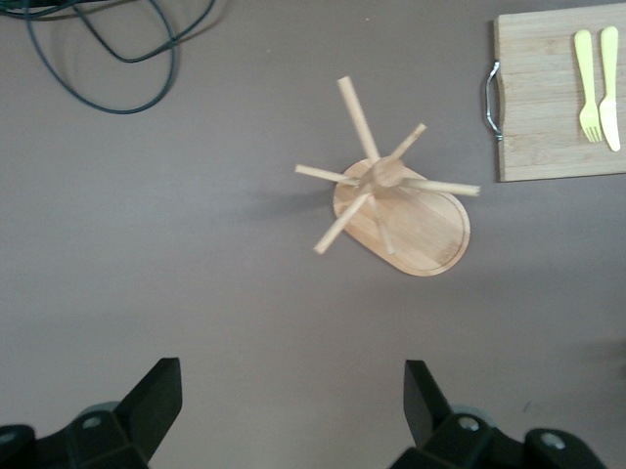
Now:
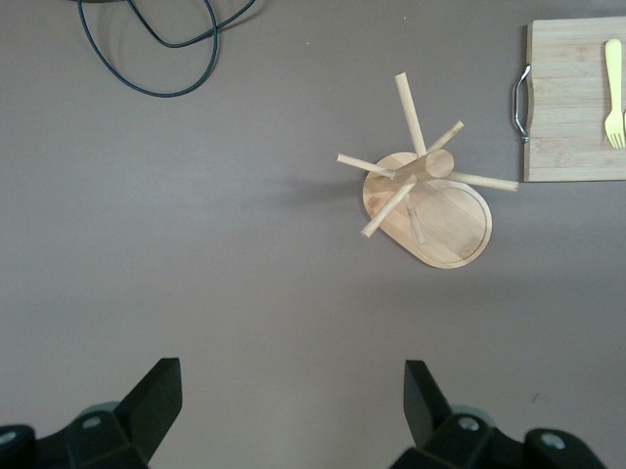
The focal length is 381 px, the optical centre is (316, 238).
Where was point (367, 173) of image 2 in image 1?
[334, 182]
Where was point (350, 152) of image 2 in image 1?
[316, 162]
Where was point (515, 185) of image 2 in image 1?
[477, 189]
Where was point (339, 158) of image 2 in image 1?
[298, 169]
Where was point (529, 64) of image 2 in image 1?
[498, 61]
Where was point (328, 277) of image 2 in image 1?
[303, 291]
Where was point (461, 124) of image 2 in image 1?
[423, 127]
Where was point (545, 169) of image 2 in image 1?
[521, 167]
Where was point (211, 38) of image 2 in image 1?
[169, 51]
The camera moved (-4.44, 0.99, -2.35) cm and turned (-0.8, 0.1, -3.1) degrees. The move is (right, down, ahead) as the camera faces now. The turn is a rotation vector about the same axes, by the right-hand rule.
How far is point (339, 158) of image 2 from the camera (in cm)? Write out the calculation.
Match in image 1: (298, 169)
Lens distortion: small
Without the rotation = (298, 169) rotated by (0.8, -0.1, 3.1) degrees = (301, 163)
Disparity in x = 301 - 339 = -38 px
Pixels from centre = 301 - 316 = -15 px
Depth = (focal length * move right - pixels from centre * move ahead) / disparity = (381 * (-4.44) - (-15) * (-2.35)) / (-38) = (-1691.64 - 35.25) / (-38) = -1726.89 / (-38) = 45.4 cm
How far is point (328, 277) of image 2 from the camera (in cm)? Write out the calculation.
Match in image 1: (303, 291)
Lens distortion: small
Without the rotation = (303, 291) rotated by (0.8, -0.1, 3.1) degrees = (300, 285)
Disparity in x = 300 - 328 = -28 px
Pixels from centre = 300 - 316 = -16 px
Depth = (focal length * move right - pixels from centre * move ahead) / disparity = (381 * (-4.44) - (-16) * (-2.35)) / (-28) = (-1691.64 - 37.6) / (-28) = -1729.24 / (-28) = 61.8 cm
